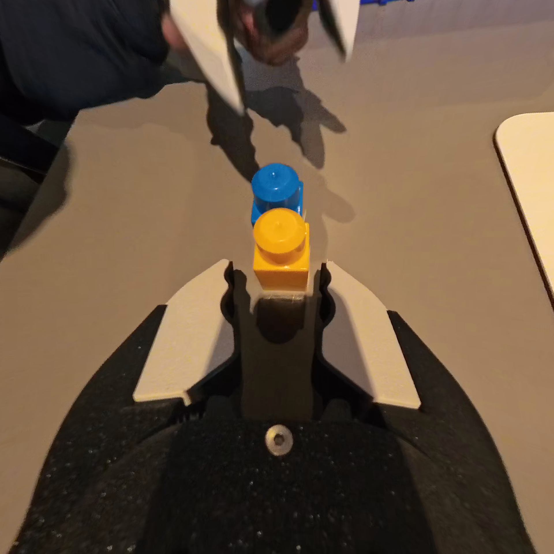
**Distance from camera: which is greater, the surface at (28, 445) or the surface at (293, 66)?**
The surface at (293, 66)

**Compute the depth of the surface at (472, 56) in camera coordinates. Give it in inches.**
9.0 inches

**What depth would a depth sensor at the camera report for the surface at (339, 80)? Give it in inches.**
9.3 inches

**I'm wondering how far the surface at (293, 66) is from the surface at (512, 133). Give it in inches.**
8.5 inches

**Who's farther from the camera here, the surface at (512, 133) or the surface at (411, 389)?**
The surface at (512, 133)

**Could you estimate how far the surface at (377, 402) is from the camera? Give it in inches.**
2.4 inches

